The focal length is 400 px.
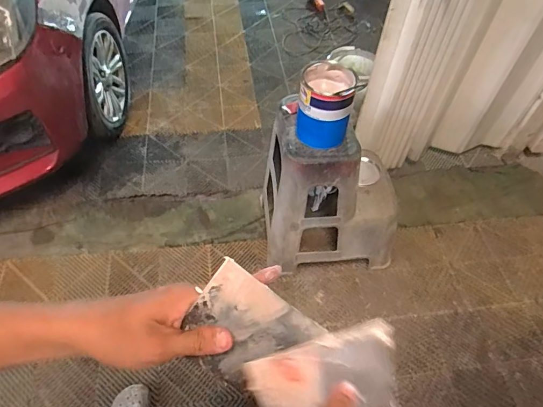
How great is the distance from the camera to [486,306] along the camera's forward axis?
1.590m

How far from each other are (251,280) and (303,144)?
96.2 cm

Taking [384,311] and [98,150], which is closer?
[384,311]

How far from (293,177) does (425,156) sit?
106.0 cm

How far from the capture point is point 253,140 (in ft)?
6.787

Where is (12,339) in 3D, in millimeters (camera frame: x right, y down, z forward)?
(-212, 111, 331)

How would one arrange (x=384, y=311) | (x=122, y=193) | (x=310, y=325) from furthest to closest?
(x=122, y=193), (x=384, y=311), (x=310, y=325)

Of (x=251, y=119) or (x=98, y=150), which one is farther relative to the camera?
(x=251, y=119)

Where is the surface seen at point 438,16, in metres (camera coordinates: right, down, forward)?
(0.552, -0.617, 1.337)

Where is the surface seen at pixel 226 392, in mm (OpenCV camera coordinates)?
(-151, 629, 1345)

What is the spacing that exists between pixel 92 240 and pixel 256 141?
35.46 inches

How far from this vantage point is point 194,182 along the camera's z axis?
6.282 feet

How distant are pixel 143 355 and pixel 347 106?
94.7 centimetres

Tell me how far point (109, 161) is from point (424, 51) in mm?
1407

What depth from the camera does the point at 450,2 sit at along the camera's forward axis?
4.236 feet

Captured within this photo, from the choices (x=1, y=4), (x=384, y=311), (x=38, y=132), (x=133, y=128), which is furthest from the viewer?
(x=133, y=128)

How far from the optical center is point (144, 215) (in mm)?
1792

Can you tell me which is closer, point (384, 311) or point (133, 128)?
point (384, 311)

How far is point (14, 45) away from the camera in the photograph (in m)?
1.318

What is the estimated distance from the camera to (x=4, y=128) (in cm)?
137.1

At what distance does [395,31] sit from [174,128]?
1.163 meters

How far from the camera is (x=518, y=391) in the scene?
4.598 ft

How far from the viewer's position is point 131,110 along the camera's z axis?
2.164 meters
